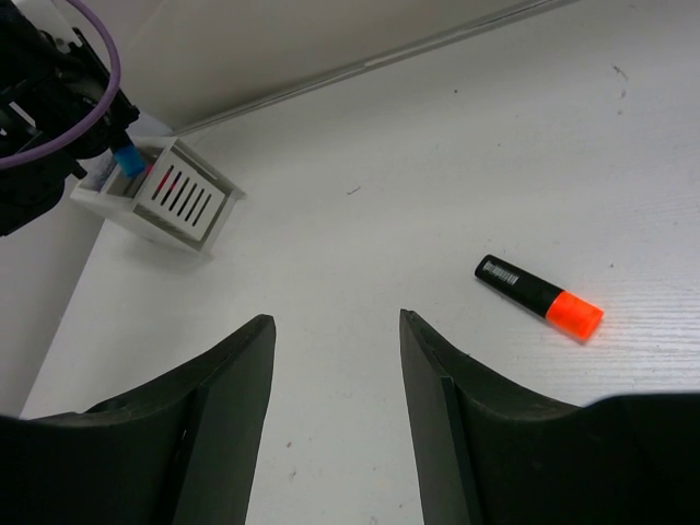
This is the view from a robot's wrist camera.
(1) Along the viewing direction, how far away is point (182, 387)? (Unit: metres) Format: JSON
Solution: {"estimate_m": 0.08}
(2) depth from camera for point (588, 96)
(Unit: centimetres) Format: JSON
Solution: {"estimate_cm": 41}
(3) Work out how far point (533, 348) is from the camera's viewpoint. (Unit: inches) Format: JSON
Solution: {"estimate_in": 13}
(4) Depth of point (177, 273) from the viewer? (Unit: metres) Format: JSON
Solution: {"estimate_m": 0.62}
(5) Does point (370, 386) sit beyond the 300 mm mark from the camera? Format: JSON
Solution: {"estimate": true}
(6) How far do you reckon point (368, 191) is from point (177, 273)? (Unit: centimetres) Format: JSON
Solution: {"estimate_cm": 31}
